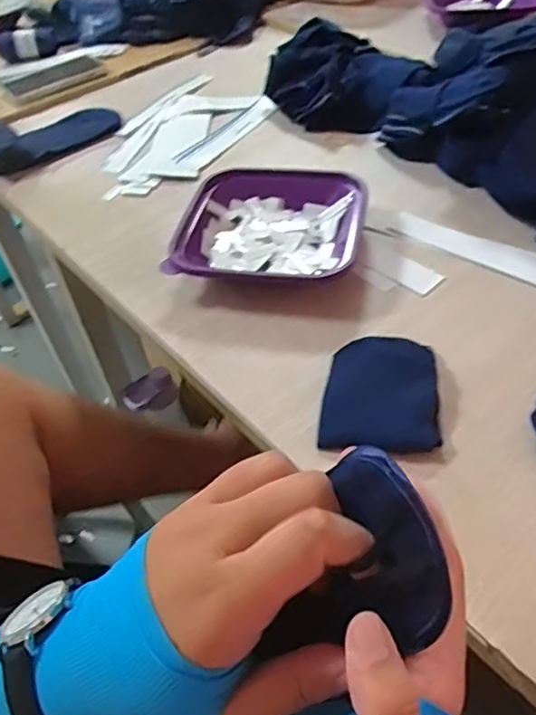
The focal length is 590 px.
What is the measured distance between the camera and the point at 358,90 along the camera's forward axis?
30.22 inches

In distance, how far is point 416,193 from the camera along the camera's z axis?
2.209 feet

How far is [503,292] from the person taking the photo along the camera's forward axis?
1.782 ft

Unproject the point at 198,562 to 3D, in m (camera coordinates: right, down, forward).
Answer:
(-0.029, 0.085, 0.248)

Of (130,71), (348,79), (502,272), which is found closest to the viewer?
(502,272)

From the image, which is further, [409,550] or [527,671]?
[527,671]

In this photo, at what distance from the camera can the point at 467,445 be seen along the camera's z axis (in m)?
0.439

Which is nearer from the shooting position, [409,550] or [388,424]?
[409,550]

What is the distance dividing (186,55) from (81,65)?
19.1 centimetres

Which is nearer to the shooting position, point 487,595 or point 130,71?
point 487,595

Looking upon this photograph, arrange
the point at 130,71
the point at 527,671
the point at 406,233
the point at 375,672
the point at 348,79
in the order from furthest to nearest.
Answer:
the point at 130,71 → the point at 348,79 → the point at 406,233 → the point at 527,671 → the point at 375,672

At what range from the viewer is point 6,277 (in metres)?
2.102

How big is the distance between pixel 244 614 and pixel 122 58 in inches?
44.40

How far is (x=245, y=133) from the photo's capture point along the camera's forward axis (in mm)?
816

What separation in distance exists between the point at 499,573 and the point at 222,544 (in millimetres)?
215

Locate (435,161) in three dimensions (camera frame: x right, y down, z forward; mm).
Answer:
(198, -232, 695)

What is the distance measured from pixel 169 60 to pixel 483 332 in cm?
82.9

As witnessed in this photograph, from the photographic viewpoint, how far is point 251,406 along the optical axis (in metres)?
0.493

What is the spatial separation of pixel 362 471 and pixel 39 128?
871 mm

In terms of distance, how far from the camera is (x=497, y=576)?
37.3 cm

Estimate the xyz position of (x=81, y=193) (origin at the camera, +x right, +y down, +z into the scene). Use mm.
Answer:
(-243, -214, 767)

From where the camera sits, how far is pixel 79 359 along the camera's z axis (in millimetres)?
2006

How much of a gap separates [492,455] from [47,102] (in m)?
0.902
